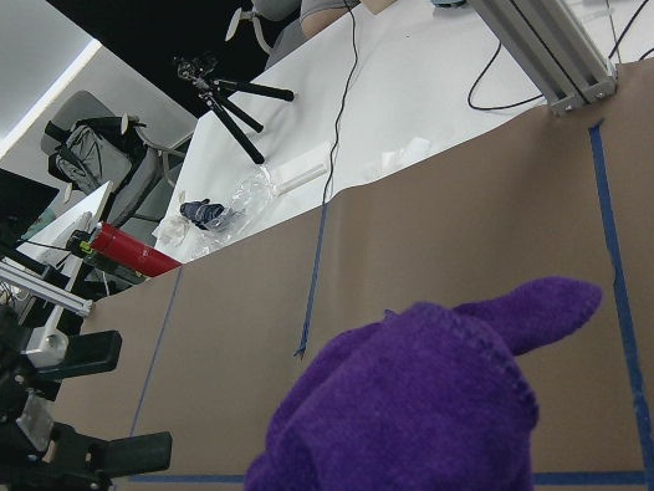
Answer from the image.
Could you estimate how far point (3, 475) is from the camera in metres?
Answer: I'd say 0.315 meters.
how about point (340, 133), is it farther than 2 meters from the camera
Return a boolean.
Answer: false
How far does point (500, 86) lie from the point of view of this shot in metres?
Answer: 0.896 meters, roughly.
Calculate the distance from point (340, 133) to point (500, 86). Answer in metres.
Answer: 0.358 meters
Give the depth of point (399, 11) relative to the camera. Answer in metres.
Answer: Point (399, 11) sits about 1.213 meters away.
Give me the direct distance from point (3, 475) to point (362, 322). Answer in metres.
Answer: roughly 0.460 meters
